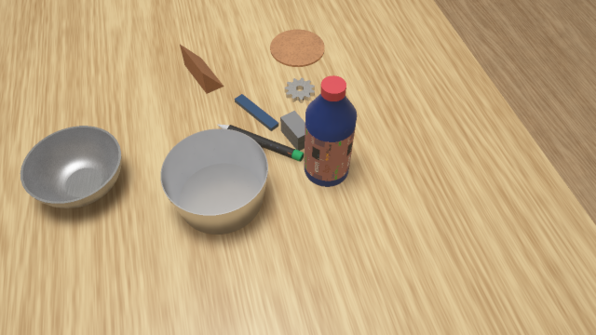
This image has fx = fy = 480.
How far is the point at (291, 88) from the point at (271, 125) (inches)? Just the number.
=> 3.2
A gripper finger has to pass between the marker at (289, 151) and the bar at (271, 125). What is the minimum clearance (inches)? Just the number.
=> 0.9
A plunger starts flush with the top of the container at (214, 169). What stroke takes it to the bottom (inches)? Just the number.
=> 2.5
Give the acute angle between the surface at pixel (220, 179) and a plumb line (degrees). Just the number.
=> 90
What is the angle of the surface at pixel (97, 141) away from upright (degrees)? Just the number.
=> 26
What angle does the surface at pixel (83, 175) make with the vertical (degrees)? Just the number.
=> 90
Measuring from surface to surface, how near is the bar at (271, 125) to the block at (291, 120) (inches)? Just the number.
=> 0.4
